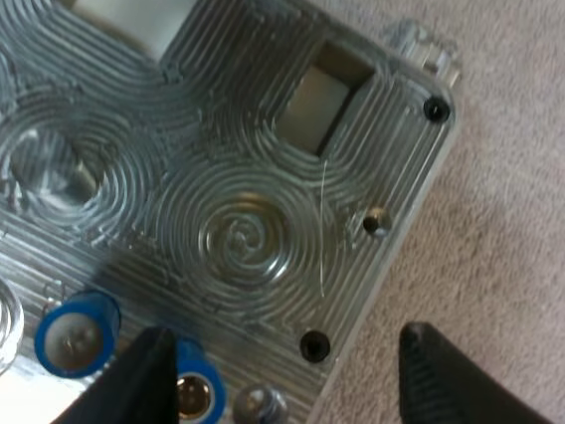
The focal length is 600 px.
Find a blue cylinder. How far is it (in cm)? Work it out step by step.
Pixel: (78, 334)
Edge pixels: (36, 334), (117, 334)
Apparent span = 117 − 36 = 81 px
Physical span ≈ 1.9 cm
Distance from the camera = focal length × physical span / apparent span = 600 × 1.9 / 81 = 14.1 cm
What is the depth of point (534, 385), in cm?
27.8
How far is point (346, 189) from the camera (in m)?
0.212
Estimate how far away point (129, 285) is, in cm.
19.2
